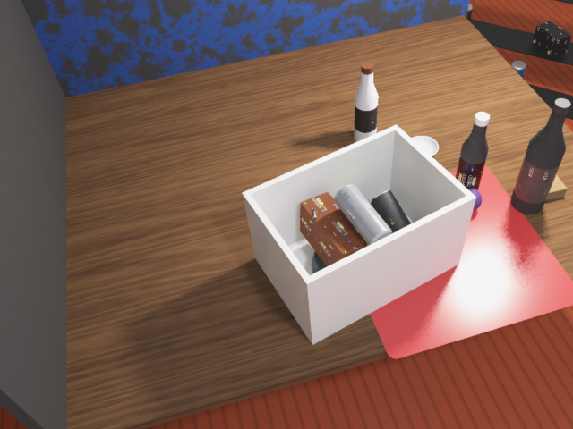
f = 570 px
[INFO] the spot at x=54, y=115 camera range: 5.2 feet
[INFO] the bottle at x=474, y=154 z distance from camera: 4.2 feet
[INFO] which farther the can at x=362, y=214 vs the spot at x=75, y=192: the spot at x=75, y=192
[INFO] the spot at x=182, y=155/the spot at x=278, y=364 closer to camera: the spot at x=278, y=364
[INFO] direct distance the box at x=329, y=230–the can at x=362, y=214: 0.3 feet
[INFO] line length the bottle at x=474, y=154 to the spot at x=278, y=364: 2.1 feet
